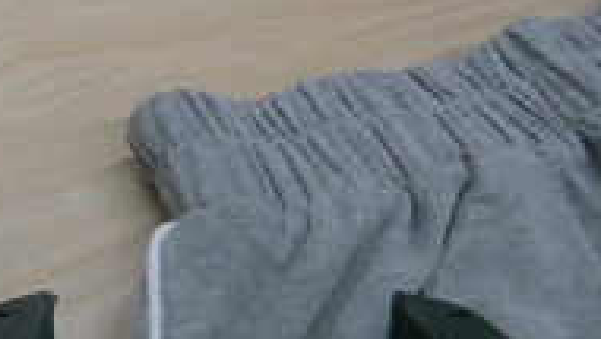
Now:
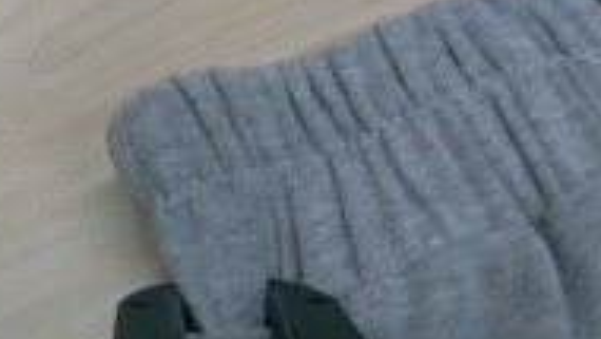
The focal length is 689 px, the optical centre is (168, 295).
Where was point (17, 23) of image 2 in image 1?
out of view
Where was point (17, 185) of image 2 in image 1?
out of view
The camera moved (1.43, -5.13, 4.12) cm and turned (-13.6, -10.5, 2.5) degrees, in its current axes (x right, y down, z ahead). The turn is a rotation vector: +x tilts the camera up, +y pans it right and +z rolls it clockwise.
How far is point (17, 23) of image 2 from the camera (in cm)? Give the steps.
Same point in image 1: out of view, so can't triangulate
Depth ≈ 14.3 cm
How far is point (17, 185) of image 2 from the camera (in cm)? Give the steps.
Same point in image 1: out of view, so can't triangulate
Depth ≈ 13.1 cm
